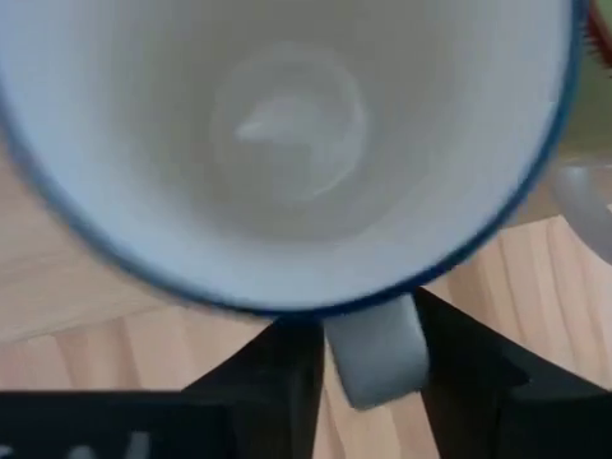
<question>I need to know: is point [9, 281] nearer the camera than point [151, 334] is?</question>
<answer>Yes</answer>
<question>I need to know: is point [588, 314] nearer the camera than point [272, 371] is?</question>
<answer>No</answer>
<question>I need to know: is point [166, 369] nearer the camera than point [556, 211] is?</question>
<answer>No</answer>
<question>How far does point [70, 352] lie from the point of view of this shot? (in mm)</question>
<answer>314 mm</answer>
<question>How far does point [272, 371] sit from point [151, 334]? (in mm)</question>
<answer>280 mm</answer>
